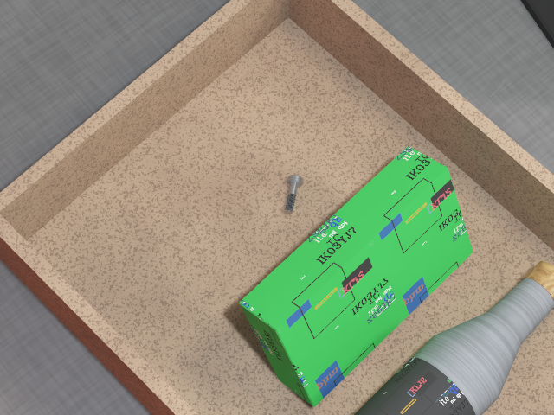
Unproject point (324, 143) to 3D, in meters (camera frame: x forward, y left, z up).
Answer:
(1.041, -0.035, 0.047)

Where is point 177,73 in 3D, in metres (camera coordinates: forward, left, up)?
(0.998, 0.071, 0.096)

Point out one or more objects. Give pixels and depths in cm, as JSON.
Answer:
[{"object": "box", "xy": [359, 275], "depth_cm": 91.5}]

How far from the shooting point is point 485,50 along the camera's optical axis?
108.0 centimetres

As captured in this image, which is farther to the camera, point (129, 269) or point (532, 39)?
point (532, 39)

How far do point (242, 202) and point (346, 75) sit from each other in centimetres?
13.2

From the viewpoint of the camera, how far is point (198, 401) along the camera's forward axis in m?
0.962

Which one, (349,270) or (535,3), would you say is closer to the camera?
(349,270)

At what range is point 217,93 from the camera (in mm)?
1055

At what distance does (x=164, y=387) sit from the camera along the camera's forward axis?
0.891 metres

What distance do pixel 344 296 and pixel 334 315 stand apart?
0.045ft

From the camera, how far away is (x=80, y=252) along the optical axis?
1002mm

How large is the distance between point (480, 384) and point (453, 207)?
0.123 m

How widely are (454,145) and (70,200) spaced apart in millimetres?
282

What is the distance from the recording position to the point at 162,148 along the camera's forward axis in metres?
1.036

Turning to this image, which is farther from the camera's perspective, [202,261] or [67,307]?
[202,261]

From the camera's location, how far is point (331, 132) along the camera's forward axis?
1.045 m

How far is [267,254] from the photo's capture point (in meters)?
1.006
